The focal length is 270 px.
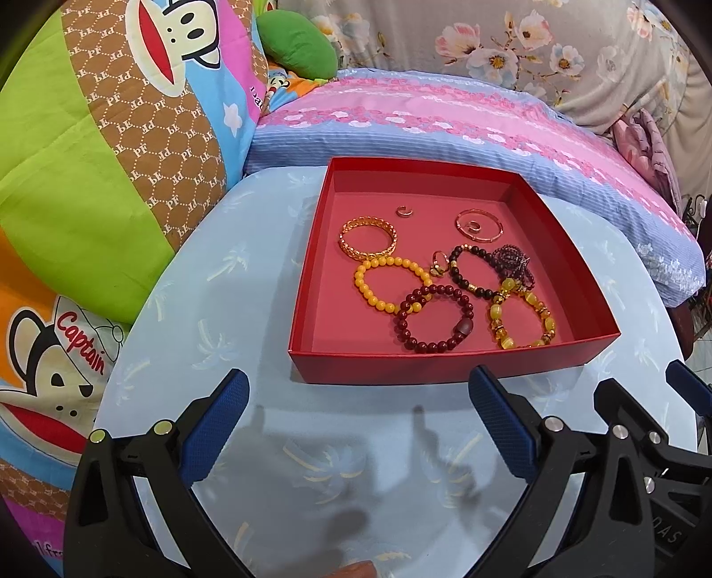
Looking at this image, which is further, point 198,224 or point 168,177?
point 198,224

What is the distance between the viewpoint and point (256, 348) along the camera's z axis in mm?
196

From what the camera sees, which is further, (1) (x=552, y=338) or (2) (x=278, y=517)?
(1) (x=552, y=338)

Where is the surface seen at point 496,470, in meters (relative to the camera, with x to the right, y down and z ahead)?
(0.093, 0.120, 0.134)

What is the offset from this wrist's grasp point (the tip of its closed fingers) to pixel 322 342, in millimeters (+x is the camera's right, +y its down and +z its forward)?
(-25, 5, 67)

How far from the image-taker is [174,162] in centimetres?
24.6

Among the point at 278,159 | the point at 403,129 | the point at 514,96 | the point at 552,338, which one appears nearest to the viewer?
the point at 552,338

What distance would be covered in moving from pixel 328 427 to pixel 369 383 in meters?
0.040

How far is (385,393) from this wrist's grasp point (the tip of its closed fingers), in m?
0.060

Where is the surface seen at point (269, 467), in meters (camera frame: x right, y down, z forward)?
(-0.056, 0.114, 0.141)

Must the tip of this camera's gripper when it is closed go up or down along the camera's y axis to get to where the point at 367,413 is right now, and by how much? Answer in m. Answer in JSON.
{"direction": "down", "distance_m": 0.047}

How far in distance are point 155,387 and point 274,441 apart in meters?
0.114

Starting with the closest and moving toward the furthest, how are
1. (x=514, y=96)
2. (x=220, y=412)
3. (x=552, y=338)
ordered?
(x=220, y=412) → (x=552, y=338) → (x=514, y=96)

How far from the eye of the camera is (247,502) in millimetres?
124

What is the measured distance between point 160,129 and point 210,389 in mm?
286

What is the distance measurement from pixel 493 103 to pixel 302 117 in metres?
0.648

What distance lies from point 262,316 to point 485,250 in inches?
8.58

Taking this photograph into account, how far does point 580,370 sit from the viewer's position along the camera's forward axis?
0.171 metres

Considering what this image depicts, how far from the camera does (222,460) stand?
14.1 centimetres

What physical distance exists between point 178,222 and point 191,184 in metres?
0.052

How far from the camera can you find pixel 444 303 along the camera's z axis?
0.718 feet

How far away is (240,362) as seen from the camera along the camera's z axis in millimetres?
188

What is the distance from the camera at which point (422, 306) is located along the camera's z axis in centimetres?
21.6

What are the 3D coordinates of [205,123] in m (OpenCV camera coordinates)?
(-0.201, -0.221, 0.276)

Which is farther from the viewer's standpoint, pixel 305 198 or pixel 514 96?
pixel 514 96

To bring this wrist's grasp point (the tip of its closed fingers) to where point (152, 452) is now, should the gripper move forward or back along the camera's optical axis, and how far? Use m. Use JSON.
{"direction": "back", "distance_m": 0.085}

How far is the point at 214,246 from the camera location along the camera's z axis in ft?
0.888
